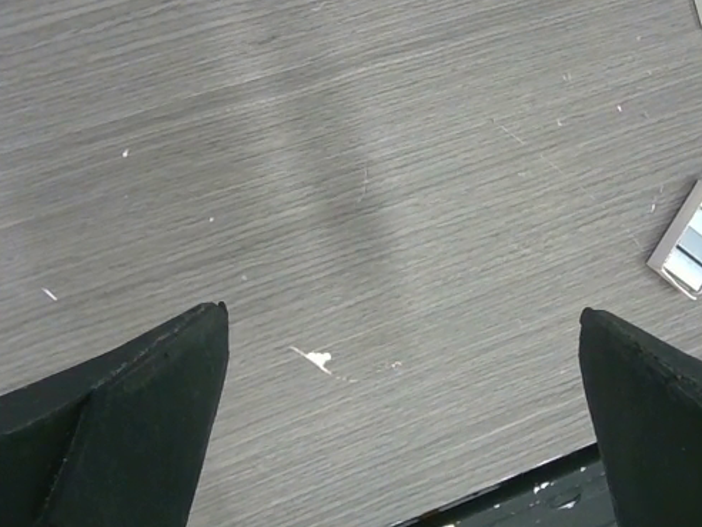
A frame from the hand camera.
What's the camera depth reading for the silvery-grey block at [699, 239]?
(A) 307 mm
(B) 214 mm
A
How much further away from here is the spot at [370, 280] than the spot at [199, 380]?
(A) 166 mm
(B) 340 mm
A
Is distance camera to the spot at [171, 299] smaller than 670 mm?
(A) No
(B) Yes
B
Measure the silvery-grey block at [699, 239] to the spot at [280, 276], straight line.
(A) 140 mm
(B) 217 mm
B
